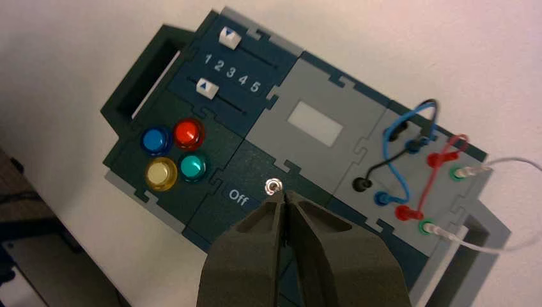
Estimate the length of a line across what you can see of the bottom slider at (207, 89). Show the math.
Physical size ~ 2.0 cm
Edge pixels: (196, 83), (215, 93)
Size in the image = sqrt((215 - 196)**2 + (93 - 83)**2) = 21 px
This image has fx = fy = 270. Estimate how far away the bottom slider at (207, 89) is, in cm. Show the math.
Distance from the camera = focal length * physical size / size in the image = 270 * 2.0 / 21 = 25.7 cm
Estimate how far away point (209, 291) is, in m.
0.069
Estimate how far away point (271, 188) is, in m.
0.255
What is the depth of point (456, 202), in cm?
24.1
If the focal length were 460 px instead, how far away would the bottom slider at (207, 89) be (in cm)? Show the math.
Distance from the camera = focal length * physical size / size in the image = 460 * 2.0 / 21 = 43.8 cm
